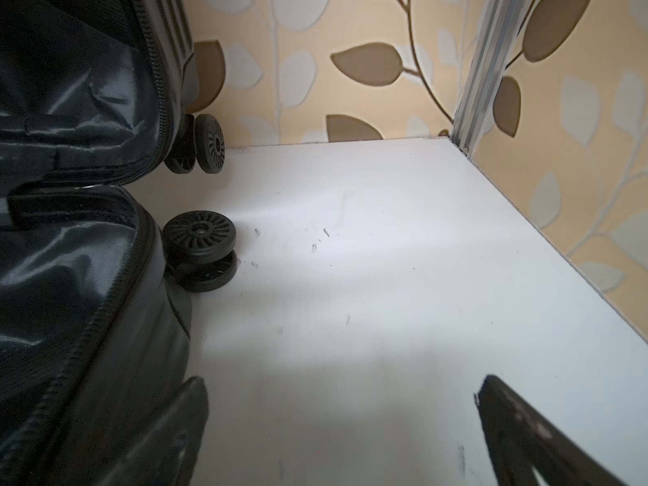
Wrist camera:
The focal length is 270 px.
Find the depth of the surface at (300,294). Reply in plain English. The picture puts the surface at (300,294) at a depth of 22.9 centimeters.
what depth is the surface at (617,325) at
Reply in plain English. The camera is separated from the surface at (617,325) by 20.8 centimeters.
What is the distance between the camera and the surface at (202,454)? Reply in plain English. The surface at (202,454) has a depth from the camera of 15.5 centimeters.
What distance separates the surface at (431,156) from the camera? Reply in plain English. From where the picture was taken, the surface at (431,156) is about 40.7 centimeters away.
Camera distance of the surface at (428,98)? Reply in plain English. As far as I can tell, the surface at (428,98) is 43.4 centimeters from the camera.
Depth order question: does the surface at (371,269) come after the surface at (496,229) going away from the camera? No
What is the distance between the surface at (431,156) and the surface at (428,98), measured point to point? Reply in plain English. The estimated distance from the surface at (428,98) to the surface at (431,156) is 10.0 centimeters.
